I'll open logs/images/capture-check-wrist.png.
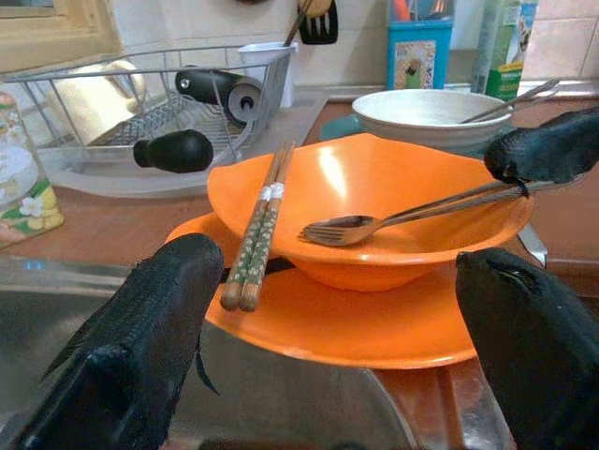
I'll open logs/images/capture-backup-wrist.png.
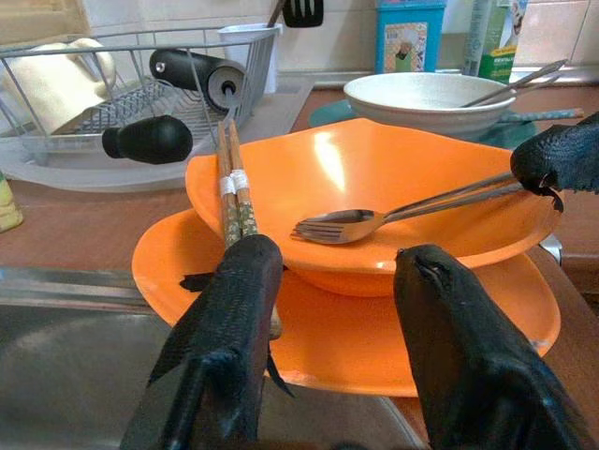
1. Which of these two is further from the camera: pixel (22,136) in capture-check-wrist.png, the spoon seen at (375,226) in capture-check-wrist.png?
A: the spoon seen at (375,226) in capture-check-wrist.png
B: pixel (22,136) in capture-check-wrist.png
B
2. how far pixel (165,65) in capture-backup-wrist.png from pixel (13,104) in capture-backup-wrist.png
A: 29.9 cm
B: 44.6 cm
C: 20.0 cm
C
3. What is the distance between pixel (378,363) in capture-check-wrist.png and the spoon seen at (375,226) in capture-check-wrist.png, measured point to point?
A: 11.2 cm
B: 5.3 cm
A
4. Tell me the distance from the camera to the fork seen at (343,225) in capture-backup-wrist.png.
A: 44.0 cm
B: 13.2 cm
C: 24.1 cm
C
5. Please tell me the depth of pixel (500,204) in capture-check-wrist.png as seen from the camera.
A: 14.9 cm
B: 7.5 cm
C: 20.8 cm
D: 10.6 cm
C
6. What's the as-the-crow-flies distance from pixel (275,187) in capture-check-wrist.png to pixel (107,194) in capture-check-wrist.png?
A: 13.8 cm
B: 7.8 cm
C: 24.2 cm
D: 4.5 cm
C
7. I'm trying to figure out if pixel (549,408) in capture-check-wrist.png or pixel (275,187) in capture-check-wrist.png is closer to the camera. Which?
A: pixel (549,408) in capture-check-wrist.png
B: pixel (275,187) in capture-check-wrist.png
A
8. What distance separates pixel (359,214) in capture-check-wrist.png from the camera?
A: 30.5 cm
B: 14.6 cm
A
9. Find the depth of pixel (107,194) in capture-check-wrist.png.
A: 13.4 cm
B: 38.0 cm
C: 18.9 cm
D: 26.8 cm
B
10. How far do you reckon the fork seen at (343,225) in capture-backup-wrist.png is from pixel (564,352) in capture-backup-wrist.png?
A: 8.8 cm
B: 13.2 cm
B
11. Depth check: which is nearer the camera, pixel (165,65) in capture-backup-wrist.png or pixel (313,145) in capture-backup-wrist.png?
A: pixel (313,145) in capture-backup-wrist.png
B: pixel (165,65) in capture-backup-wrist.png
A
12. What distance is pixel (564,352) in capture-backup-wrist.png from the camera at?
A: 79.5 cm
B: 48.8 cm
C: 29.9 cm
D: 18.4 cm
D
